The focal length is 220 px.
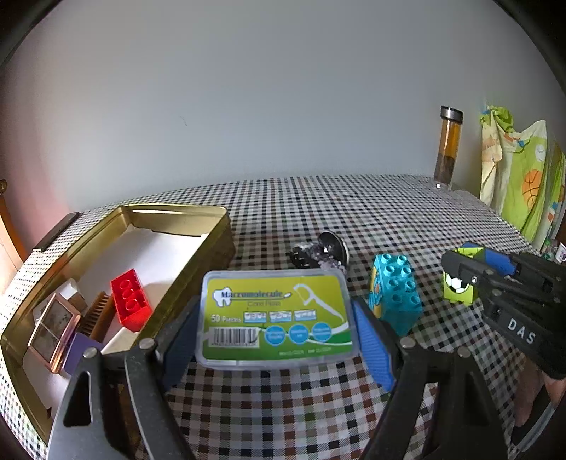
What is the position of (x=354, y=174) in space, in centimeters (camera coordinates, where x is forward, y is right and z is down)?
(45.7, 17.7, -15.3)

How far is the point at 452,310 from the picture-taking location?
6.12 inches

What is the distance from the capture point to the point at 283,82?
13.16 inches

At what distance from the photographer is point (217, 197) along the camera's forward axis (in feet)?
1.24

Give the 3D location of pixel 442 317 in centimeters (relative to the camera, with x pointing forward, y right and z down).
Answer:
(15.2, 15.8, 7.2)

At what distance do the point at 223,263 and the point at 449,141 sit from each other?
1.817ft

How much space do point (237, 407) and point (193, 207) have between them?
205 millimetres

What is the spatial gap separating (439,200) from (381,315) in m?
0.37

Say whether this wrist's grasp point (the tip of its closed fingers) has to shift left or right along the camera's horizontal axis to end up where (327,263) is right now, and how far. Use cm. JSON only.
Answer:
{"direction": "right", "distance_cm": 4.3}

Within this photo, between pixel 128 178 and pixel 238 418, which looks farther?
pixel 128 178

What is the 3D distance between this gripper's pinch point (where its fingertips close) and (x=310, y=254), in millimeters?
76

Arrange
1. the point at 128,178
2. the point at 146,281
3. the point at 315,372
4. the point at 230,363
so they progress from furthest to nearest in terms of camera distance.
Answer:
1. the point at 128,178
2. the point at 146,281
3. the point at 315,372
4. the point at 230,363

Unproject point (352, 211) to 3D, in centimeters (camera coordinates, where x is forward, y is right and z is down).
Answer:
(31.7, 11.7, -4.7)

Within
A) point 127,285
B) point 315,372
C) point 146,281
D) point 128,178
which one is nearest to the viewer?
point 315,372

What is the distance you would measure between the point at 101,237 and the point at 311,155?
0.42m

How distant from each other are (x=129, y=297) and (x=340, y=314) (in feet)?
0.58

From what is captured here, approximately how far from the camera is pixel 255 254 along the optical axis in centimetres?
24.1

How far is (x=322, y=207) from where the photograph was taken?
329 millimetres

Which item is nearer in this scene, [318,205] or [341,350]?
[341,350]

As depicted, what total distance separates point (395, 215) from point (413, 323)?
0.22 metres

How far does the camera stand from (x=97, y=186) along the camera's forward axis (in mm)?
389

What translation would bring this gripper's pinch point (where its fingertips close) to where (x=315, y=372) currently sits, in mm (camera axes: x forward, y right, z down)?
(1, 28, 58)

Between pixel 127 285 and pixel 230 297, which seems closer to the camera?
pixel 230 297

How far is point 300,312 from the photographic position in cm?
9.8

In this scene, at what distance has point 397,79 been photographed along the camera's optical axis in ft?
1.07

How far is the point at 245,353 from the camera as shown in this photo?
8.5 cm

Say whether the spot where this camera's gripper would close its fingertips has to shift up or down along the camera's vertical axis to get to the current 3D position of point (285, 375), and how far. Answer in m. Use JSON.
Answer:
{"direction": "down", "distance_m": 0.059}
